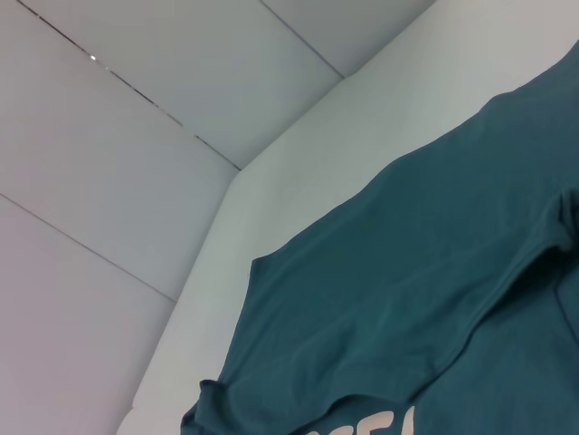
**Question:** If I'm looking through this camera, how far away is the pale panelled wall at <136, 136>, in cm? Number only.
**Answer:** 115.2

**Question:** Find the depth of the shirt at <406, 298>. (Unit: cm) Number only.
**Answer:** 47.5

**Question:** I wonder if the surface at <136, 401> is further away from the camera than the surface at <194, 274>. Yes or no?
**Answer:** No

**Question:** Distance between the shirt at <406, 298> and the pale panelled wall at <136, 136> please
(Unit: cm) Number only.
**Answer:** 83.7

**Question:** Where along the depth axis is the surface at <263, 225>, counting from the camera, in cm? Number only.
**Answer:** 91.9

